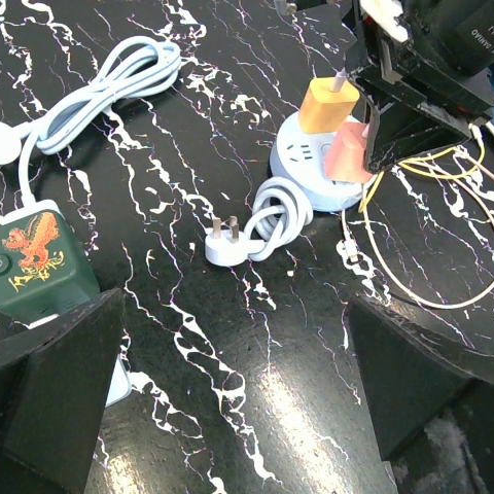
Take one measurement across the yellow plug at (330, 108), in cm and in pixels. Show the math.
Real size: about 4.2 cm
Endpoints: (305, 98), (348, 115)
Size in the image = sqrt((348 - 305)^2 + (115 - 98)^2) = 46 px
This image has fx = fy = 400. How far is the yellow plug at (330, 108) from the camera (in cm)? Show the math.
Depth = focal length * real size / size in the image = 400 * 4.2 / 46 = 36.5 cm
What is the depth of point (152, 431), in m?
0.30
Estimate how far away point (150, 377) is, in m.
0.31
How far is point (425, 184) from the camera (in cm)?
40.8
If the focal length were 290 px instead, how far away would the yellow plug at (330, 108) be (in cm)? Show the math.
Depth = focal length * real size / size in the image = 290 * 4.2 / 46 = 26.5 cm
